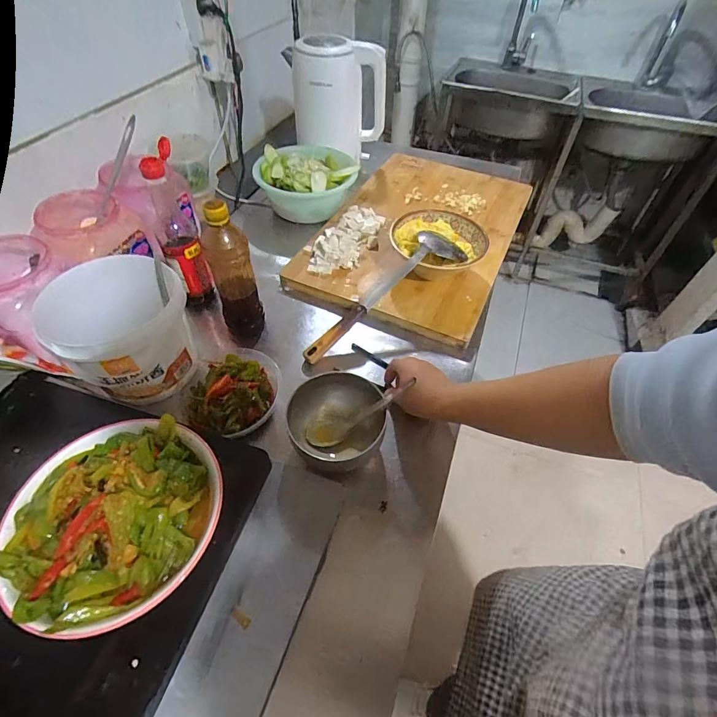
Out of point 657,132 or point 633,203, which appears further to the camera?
point 633,203

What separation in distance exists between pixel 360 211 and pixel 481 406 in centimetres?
52.8

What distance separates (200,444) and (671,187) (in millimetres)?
2013

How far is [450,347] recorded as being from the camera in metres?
0.655

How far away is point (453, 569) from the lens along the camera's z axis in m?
1.176

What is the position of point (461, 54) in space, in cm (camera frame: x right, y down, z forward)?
(42.2, -124.0, 161.3)

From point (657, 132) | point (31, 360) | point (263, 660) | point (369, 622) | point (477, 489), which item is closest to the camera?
point (263, 660)

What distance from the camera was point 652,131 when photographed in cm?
143.9

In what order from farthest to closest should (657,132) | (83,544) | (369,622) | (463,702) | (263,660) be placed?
(657,132)
(369,622)
(463,702)
(263,660)
(83,544)

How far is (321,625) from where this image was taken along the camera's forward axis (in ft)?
2.301

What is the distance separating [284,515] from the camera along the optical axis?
0.474m

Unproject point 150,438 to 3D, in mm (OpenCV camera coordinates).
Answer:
(-216, 83, 411)

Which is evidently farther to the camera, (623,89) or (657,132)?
(623,89)

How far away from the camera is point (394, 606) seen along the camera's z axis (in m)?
0.772

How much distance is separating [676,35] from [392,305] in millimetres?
1791

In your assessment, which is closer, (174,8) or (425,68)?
(174,8)

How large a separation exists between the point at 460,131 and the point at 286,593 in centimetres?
190.2

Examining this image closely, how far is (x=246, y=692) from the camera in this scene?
0.380 metres

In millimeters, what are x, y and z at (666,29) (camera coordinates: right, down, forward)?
(1156, -1234, 1480)

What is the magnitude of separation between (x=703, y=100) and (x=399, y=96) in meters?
1.173

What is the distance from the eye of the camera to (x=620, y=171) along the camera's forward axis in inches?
62.52

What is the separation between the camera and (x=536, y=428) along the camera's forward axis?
403 mm

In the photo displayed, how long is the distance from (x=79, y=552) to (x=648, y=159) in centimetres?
203.0
